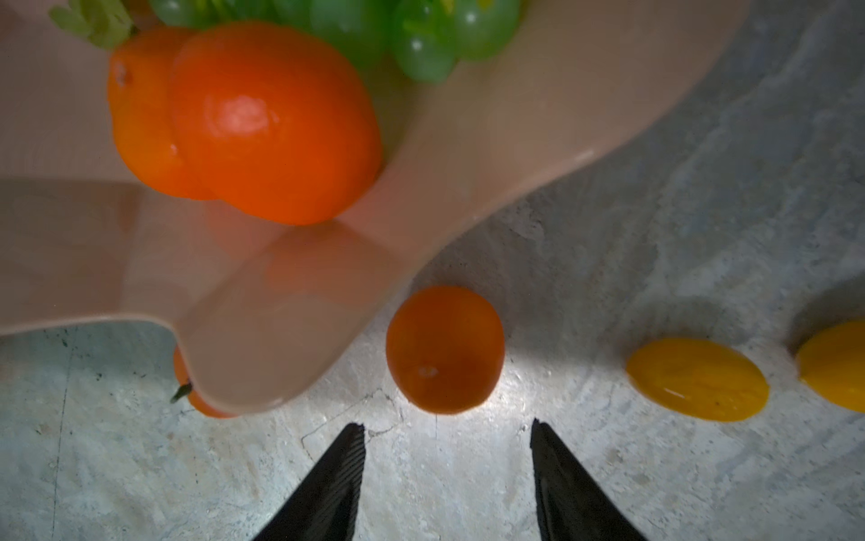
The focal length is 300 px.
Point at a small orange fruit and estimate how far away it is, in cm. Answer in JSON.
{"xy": [446, 333], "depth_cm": 9.6}
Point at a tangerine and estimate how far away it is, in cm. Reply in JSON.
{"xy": [139, 64], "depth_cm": 7.1}
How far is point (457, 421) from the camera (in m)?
0.13
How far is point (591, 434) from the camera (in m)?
0.12
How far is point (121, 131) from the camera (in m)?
0.08
